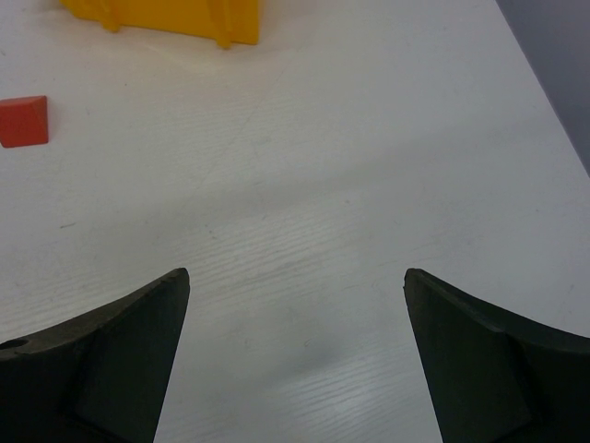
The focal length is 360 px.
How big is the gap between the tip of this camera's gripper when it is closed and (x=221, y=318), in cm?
11.0

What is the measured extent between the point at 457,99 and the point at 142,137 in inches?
9.88

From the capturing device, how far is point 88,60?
27.4cm

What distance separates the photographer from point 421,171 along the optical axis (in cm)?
27.8

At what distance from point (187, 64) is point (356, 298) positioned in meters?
0.219

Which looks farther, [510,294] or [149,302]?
[510,294]

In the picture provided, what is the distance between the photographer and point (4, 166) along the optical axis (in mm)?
249

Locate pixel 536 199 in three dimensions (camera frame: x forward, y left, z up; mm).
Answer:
(281, -184, 21)

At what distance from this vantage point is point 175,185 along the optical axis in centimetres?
25.6

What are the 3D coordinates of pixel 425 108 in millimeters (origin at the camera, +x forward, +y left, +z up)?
(293, -100, 96)

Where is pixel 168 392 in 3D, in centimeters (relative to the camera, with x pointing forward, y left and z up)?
(22.4, 8.3, -10.3)

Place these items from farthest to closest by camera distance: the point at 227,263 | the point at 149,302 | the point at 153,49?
the point at 153,49, the point at 227,263, the point at 149,302

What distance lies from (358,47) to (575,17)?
0.191 m

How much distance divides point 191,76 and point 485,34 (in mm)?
258

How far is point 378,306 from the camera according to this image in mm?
249

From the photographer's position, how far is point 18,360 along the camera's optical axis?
0.060 m

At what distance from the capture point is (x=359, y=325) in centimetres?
24.5

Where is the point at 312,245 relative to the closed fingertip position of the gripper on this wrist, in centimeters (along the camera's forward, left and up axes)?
(10.6, -0.8, 0.5)

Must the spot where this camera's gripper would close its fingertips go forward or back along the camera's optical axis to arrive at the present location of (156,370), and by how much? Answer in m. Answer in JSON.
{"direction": "back", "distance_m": 0.035}

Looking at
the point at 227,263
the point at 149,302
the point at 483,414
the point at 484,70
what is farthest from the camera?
the point at 484,70

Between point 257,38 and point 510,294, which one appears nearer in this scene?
point 510,294

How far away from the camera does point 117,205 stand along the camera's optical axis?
0.818 feet

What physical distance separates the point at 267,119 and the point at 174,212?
98mm

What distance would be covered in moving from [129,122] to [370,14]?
0.720 ft

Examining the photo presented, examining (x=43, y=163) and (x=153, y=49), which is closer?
(x=43, y=163)

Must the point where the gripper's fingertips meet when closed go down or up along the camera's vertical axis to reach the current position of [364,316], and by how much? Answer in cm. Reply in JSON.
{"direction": "down", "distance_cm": 4.2}

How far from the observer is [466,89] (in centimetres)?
30.1
